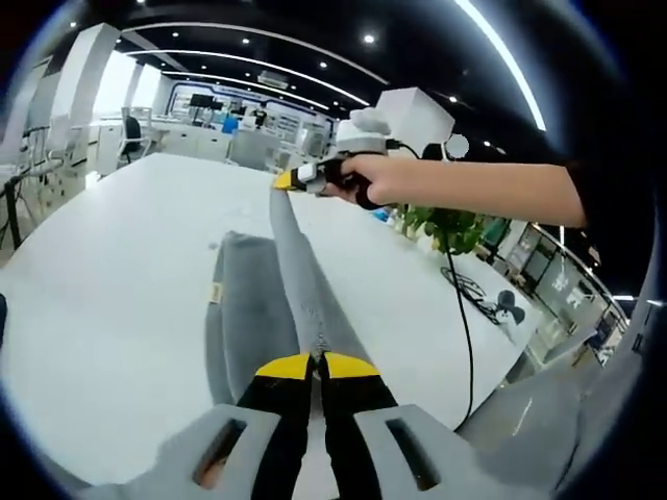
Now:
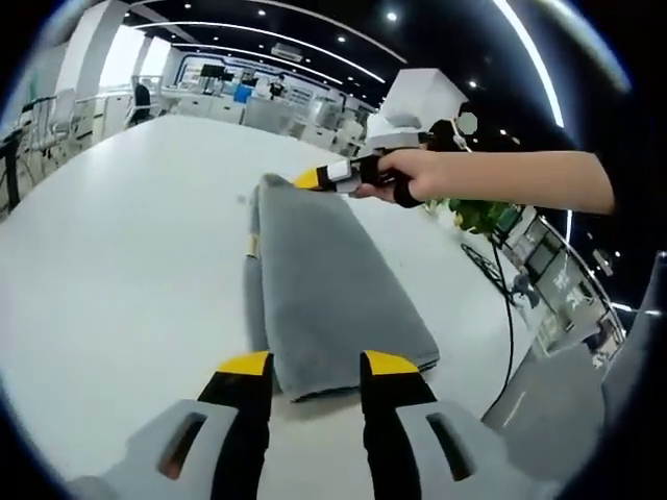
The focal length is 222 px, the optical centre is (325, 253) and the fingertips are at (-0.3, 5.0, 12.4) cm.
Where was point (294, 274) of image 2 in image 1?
[253, 307]
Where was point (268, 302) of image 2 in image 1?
[228, 342]
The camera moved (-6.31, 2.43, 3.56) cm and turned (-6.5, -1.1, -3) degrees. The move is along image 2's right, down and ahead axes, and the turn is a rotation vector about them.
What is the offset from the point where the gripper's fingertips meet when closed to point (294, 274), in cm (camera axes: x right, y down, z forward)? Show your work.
Match in image 1: (253, 307)
Lens distortion: too large to triangulate
Depth ≈ 20.7 cm
Right of the camera = (x - centre x) · depth / focal length = (294 - 325) · 20.7 / 222 = -2.9 cm
Down from the camera = (y - centre y) · depth / focal length = (274 - 253) · 20.7 / 222 = 2.0 cm
Offset = (right, down, depth) - fingertips = (-2.9, 2.0, 20.7) - (-0.3, 5.0, 12.4) = (-2.6, -3.0, 8.3) cm
Would closing now pinch that exact spot? no
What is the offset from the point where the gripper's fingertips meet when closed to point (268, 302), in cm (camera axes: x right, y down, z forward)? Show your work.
Match in image 1: (228, 342)
Lens distortion: too large to triangulate
Depth ≈ 17.6 cm
Right of the camera ≈ -4.7 cm
Down from the camera ≈ 4.0 cm
Offset = (right, down, depth) - fingertips = (-4.7, 4.0, 17.6) - (-0.3, 5.0, 12.4) = (-4.4, -1.0, 5.2) cm
Would closing now pinch that exact spot? no
